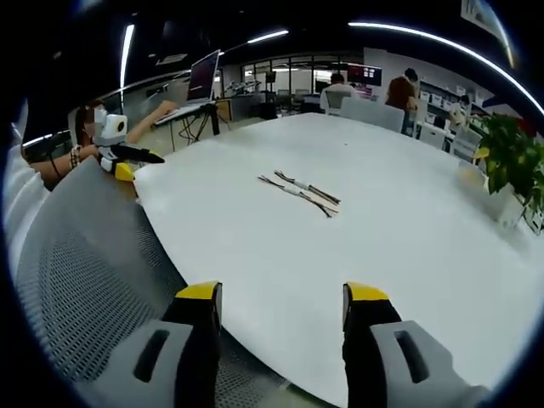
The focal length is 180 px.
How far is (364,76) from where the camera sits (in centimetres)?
228.1

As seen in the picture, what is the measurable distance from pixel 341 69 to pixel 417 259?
6.145 m

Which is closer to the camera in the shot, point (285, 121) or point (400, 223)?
point (400, 223)

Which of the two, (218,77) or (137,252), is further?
(218,77)

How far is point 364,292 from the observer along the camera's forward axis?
8.7 cm

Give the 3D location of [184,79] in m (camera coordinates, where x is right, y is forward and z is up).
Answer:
(-3.389, 4.537, 4.524)

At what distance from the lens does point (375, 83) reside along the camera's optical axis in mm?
2251

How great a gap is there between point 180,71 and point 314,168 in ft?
23.175

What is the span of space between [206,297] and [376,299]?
0.093m

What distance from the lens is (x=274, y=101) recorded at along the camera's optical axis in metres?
4.901

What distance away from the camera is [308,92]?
184.25 inches

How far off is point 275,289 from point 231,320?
0.061 metres

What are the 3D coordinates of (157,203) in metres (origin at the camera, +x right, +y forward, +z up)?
(-0.260, 0.321, 0.005)

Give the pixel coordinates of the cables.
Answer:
[294,192]

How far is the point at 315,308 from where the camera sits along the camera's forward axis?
16.4cm

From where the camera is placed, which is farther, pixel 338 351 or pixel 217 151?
pixel 217 151

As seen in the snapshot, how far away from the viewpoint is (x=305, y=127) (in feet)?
2.478

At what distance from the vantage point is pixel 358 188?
13.51 inches
